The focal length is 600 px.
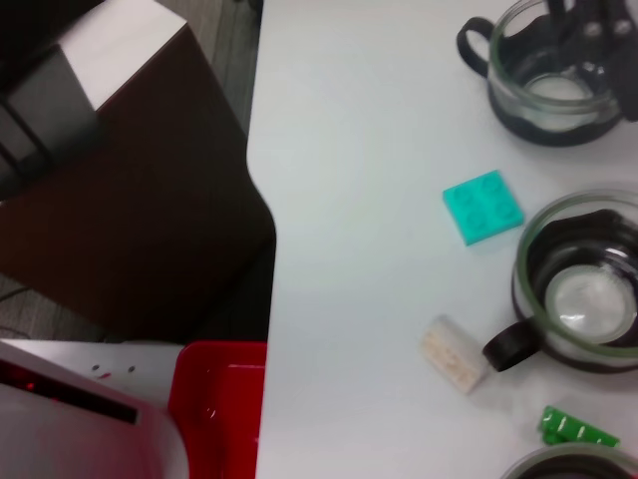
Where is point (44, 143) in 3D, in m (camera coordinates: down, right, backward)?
(-0.112, -0.315, -0.685)

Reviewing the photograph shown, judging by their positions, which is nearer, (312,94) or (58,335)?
(312,94)

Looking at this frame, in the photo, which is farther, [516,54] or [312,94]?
[312,94]

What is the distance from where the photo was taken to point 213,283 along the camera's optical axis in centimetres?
111.5

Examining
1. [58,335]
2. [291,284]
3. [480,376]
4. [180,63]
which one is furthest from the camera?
[58,335]

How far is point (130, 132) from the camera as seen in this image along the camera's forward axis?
755 millimetres

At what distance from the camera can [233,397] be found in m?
0.889

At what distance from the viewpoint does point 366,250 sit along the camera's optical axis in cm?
32.9

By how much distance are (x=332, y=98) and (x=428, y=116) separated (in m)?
0.062

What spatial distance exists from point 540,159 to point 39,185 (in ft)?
1.903

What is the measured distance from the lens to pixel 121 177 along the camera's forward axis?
0.789 meters

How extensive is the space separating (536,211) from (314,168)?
127 millimetres

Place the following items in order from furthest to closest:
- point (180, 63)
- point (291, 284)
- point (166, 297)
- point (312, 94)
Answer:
point (166, 297)
point (180, 63)
point (312, 94)
point (291, 284)

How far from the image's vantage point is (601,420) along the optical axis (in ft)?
0.891

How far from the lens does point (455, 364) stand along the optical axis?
287mm

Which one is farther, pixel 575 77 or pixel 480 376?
pixel 575 77

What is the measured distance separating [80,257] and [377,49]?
0.587 metres

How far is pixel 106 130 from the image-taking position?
72.4cm

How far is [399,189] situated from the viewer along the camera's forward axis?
0.341m

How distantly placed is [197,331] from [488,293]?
956 millimetres

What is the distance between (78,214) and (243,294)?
1.547 ft

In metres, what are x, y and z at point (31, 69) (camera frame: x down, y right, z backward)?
(-0.210, -0.355, -0.737)

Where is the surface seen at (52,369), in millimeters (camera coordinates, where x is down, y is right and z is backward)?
(125, -268, -599)
